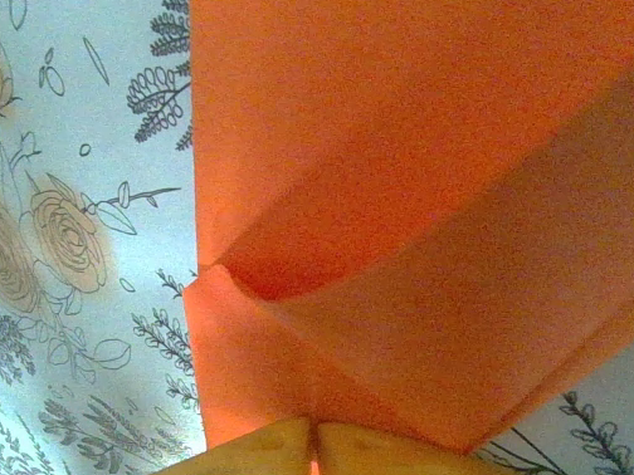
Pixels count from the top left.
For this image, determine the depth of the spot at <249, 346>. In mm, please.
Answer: approximately 92 mm
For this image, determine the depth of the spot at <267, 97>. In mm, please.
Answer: approximately 72 mm
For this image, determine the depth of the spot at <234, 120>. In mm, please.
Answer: approximately 75 mm
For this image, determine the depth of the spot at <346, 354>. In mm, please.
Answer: approximately 80 mm
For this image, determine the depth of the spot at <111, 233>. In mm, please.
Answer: approximately 103 mm
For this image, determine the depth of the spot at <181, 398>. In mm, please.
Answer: approximately 114 mm
